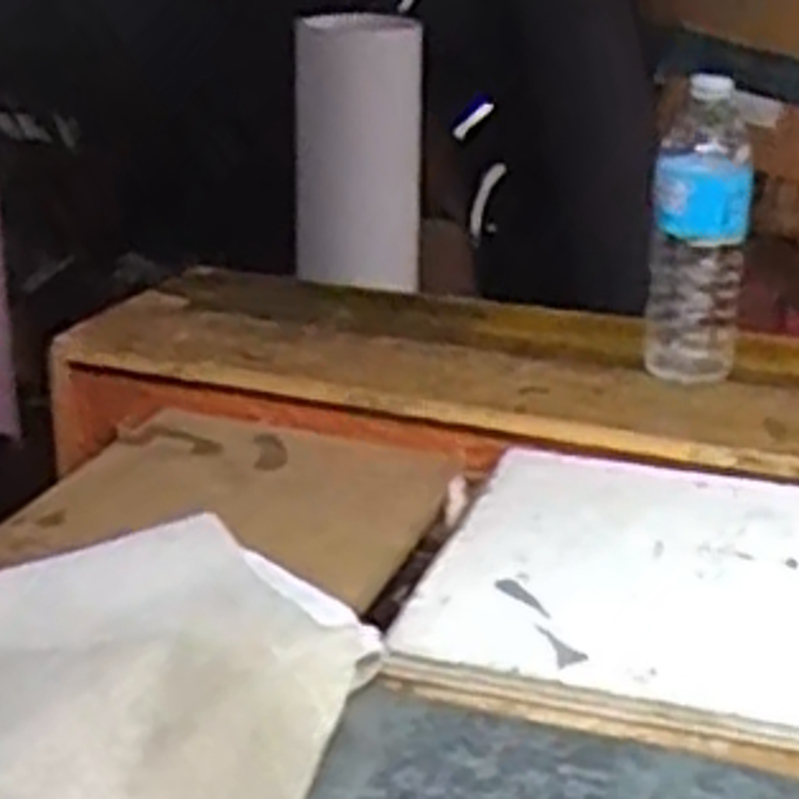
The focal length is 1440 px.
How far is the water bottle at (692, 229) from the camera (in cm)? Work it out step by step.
Edges: (710, 72), (692, 383)
True span ≈ 26.3 cm
Span in pixels = √((710 − 692)² + (383 − 72)²) = 312 px
Depth = focal length × true span / span in pixels = 1440 × 26.3 / 312 = 121.4 cm
